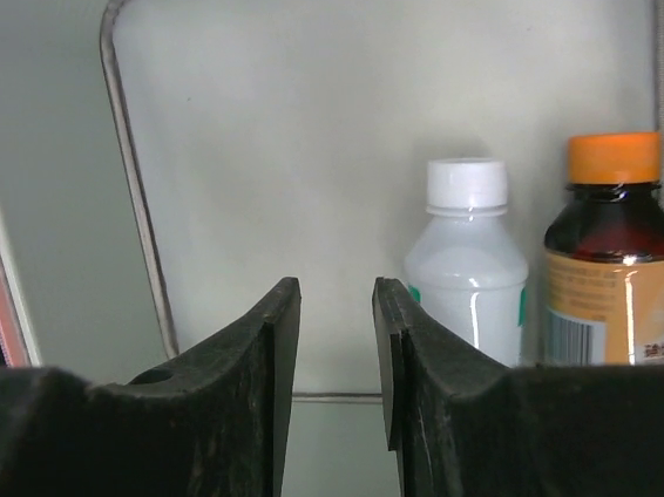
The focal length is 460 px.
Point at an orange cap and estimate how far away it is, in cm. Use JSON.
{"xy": [615, 160], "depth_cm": 14.7}
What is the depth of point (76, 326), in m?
0.199
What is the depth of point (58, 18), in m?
0.200
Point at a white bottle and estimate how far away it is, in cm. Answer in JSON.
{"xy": [468, 261], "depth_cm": 15.9}
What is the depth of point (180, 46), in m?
0.216
